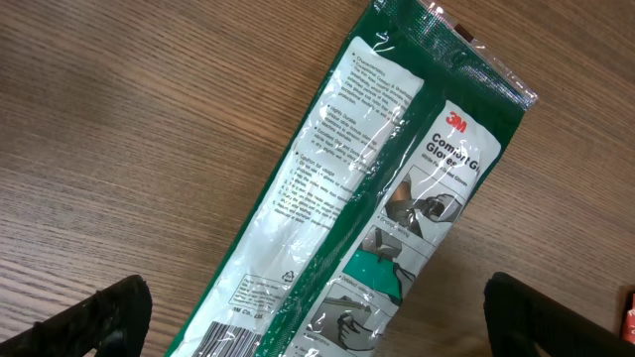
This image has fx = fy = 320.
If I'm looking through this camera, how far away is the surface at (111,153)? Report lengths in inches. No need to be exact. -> approximately 7 inches
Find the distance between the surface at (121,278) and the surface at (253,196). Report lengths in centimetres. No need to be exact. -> approximately 10 centimetres
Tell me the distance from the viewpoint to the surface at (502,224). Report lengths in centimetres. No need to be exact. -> approximately 25 centimetres
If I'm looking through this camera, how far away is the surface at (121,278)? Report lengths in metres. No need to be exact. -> approximately 0.20 metres
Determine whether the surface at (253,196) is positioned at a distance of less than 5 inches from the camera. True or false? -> false
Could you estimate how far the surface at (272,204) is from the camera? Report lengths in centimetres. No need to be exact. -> approximately 19 centimetres
